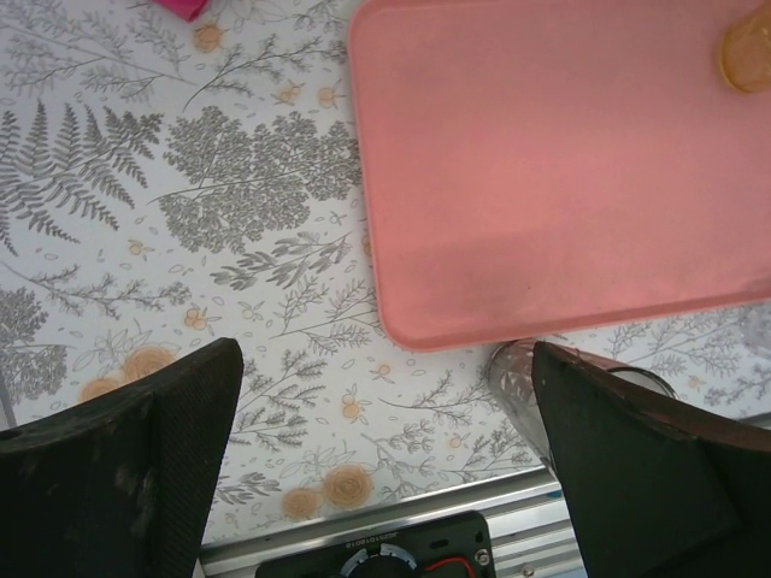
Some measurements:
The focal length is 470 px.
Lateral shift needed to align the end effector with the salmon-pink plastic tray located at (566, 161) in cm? 14.6 centimeters right
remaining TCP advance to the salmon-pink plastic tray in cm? 24.5 centimeters
